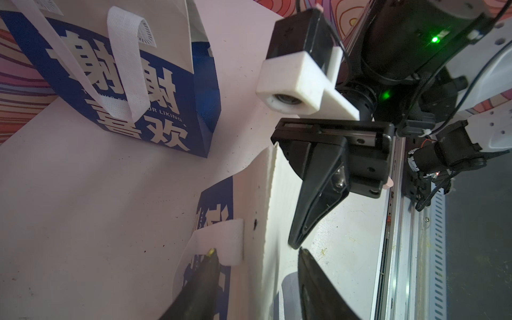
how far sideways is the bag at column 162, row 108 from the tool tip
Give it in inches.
5.1 inches to the left, roughly.
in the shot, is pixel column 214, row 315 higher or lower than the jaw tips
Pixel column 214, row 315 is lower in the shot.
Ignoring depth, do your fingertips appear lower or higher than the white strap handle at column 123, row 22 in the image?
The fingertips are lower in the image.
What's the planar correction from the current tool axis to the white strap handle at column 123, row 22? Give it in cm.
You'd move 11.2 centimetres to the left and 11.4 centimetres up.
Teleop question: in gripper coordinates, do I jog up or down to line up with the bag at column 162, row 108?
To aim directly at the bag at column 162, row 108, the end effector must shift, in its own frame, up.
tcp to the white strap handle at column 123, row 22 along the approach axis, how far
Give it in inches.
That'd be 4.7 inches.
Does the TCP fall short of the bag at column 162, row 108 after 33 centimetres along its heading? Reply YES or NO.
NO
